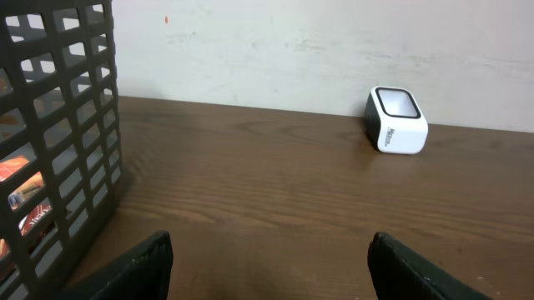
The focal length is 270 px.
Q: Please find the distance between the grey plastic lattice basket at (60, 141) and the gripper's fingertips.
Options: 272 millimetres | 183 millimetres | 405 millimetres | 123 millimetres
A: 183 millimetres
